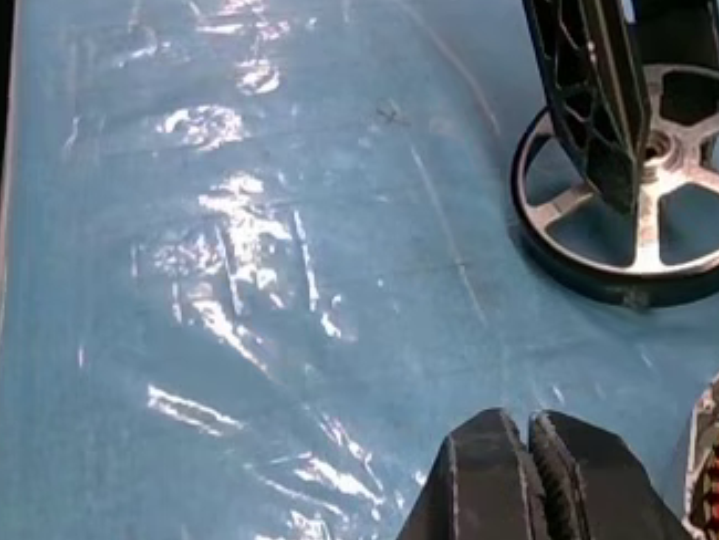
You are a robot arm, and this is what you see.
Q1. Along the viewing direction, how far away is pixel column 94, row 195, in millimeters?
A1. I'd say 281 mm.

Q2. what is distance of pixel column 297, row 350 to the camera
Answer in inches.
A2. 9.3 in or so.

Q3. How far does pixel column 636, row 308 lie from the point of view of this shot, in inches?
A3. I'd say 9.8 in.

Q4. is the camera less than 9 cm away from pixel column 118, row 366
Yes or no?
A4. No.

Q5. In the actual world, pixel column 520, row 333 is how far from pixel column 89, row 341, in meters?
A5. Around 0.117 m.

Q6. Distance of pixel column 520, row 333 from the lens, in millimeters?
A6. About 242 mm from the camera.

